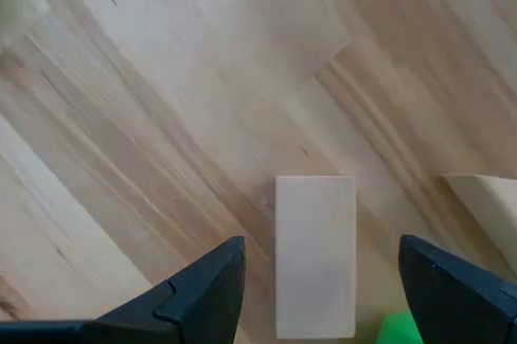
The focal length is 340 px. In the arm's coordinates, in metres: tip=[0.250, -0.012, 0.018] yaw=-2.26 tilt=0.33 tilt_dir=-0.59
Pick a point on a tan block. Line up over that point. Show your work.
Tan block: at (316, 254)
Where the gripper would land: (321, 232)
Gap right in the picture ≈ -0.003 m
Gap up in the picture ≈ -0.009 m
Picture right, in the arm's axes = (cos(yaw), sin(yaw)) = (cos(-2.26), sin(-2.26)) = (-0.636, -0.772)
Picture up, in the arm's axes = (-sin(yaw), cos(yaw)) = (0.772, -0.636)
Move = gap right · picture right + gap up · picture up = -0.003 · (-0.636, -0.772) + (-0.009) · (0.772, -0.636) = (-0.005, 0.008) m
Goal = tip + move = (0.250, -0.012) + (-0.005, 0.008) = (0.245, -0.004) m
Distance to move = √((-0.005)² + 0.008²) = 0.009 m
Lined up to begin with (within 0.02 m)? 0.009 < 0.02, so yes
